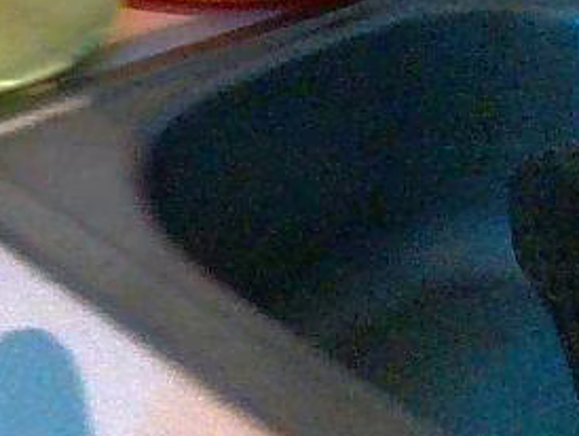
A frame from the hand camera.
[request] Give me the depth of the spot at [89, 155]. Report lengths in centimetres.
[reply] roughly 30.2 cm
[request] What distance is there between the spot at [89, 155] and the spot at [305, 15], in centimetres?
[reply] roughly 19.3 cm
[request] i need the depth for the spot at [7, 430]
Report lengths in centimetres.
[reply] roughly 19.0 cm
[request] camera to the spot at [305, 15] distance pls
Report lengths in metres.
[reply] roughly 0.454 m
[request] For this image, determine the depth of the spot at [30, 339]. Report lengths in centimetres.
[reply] roughly 21.6 cm
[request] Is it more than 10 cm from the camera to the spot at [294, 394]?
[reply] yes
